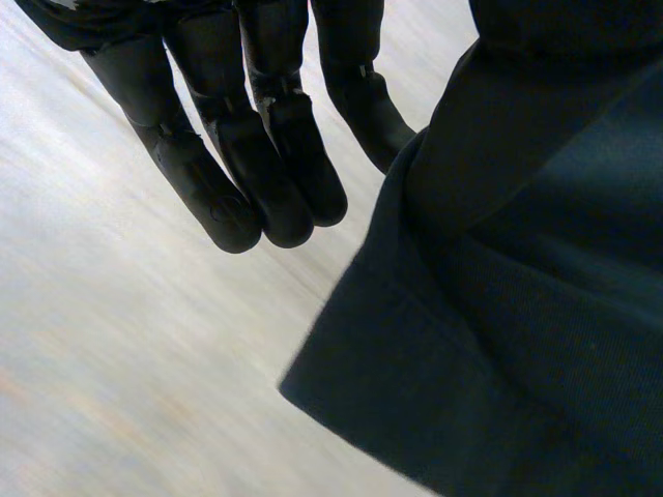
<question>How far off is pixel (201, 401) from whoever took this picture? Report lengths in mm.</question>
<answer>Close to 534 millimeters.</answer>
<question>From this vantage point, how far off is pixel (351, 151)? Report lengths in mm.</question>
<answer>I'd estimate 673 millimeters.</answer>
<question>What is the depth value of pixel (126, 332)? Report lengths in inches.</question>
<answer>Around 20.6 inches.</answer>
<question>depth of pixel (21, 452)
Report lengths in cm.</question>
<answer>Depth: 46.8 centimeters.</answer>
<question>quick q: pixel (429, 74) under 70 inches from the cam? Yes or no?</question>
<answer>Yes</answer>
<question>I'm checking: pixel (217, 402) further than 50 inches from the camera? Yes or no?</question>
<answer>No</answer>
